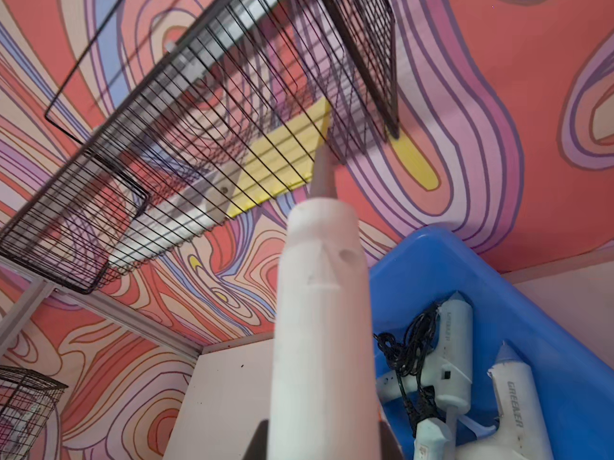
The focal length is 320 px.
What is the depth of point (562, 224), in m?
0.423
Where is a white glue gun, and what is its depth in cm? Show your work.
Position in the image: (511, 457)
Endpoints: (455, 458), (547, 435)
Size in pixels = √((547 − 455)² + (458 − 435)²) = 95 px
Real size ≈ 9.7 cm
Depth = focal length × real size ÷ size in pixels = 320 × 9.7 ÷ 95 = 32.7 cm
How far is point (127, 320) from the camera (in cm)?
77.2
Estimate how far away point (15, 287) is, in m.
0.646
